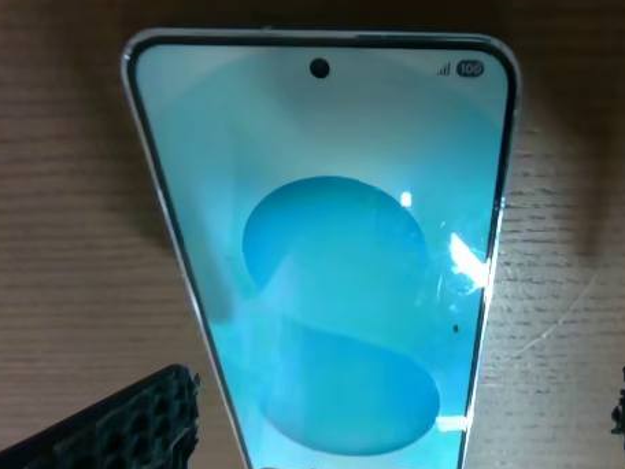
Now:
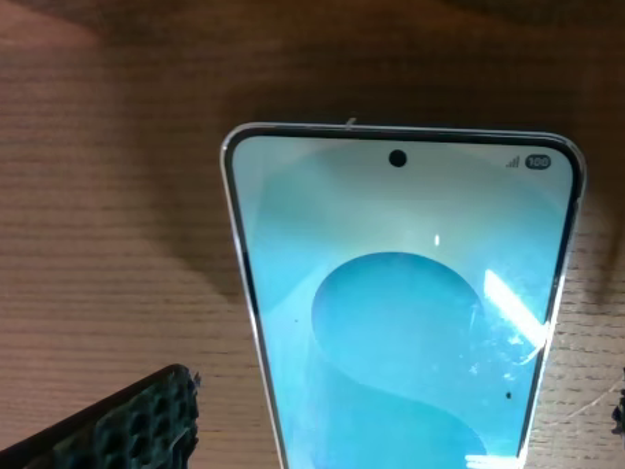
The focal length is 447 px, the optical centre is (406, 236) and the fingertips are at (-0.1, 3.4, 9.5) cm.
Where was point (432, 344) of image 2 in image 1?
[374, 278]
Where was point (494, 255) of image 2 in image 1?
[429, 177]
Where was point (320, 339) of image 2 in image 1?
[255, 278]
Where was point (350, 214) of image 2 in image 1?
[274, 134]
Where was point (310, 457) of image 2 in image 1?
[259, 407]
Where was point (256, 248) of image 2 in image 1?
[174, 175]
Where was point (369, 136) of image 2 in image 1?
[286, 42]
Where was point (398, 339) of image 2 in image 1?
[337, 274]
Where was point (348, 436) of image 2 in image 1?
[297, 382]
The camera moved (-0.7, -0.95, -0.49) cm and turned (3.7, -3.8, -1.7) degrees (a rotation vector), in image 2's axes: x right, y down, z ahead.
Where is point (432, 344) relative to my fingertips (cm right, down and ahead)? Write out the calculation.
Match in image 1: (374, 278)
Lens distortion: small
Corrected for the turn = (374, 278) rotated by (-3.7, 3.8, 1.7) degrees = (402, 307)
Disparity in y = 307 - 344 = -37 px
Pixels from centre = 307 - 236 = 71 px
Depth = (focal length * move down - pixels from centre * move ahead) / disparity = (447 * (-0.95) - 71 * (-0.49)) / (-37) = (-424.65 - (-34.79)) / (-37) = -389.86 / (-37) = 10.5 cm
Right of the camera = (x - centre x) * depth / focal length = (432 - 406) * 10.5 / 447 = 0.6 cm
Down from the camera = (y - centre y) * depth / focal length = (344 - 236) * 10.5 / 447 = 2.5 cm
From the fingertips = (right, down, depth) - fingertips = (0.6, 2.5, 10.5) - (-0.1, 3.4, 9.5) = (0.7, -0.9, 1.0) cm
Between the fingers? maybe
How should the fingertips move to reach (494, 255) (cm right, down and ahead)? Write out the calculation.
Match in image 1: (429, 177)
Lens distortion: small
Corrected for the turn = (429, 177) rotated by (-3.7, 3.8, 1.7) degrees = (460, 207)
Disparity in y = 207 - 255 = -48 px
Pixels from centre = 207 - 236 = -29 px
Depth = (focal length * move down - pixels from centre * move ahead) / disparity = (447 * (-0.95) - (-29) * (-0.49)) / (-48) = (-424.65 - 14.21) / (-48) = -438.86 / (-48) = 9.1 cm
Right of the camera = (x - centre x) * depth / focal length = (494 - 406) * 9.1 / 447 = 1.8 cm
Down from the camera = (y - centre y) * depth / focal length = (255 - 236) * 9.1 / 447 = 0.4 cm
From the fingertips = (right, down, depth) - fingertips = (1.8, 0.4, 9.1) - (-0.1, 3.4, 9.5) = (1.9, -3.0, -0.4) cm
Between the fingers? no
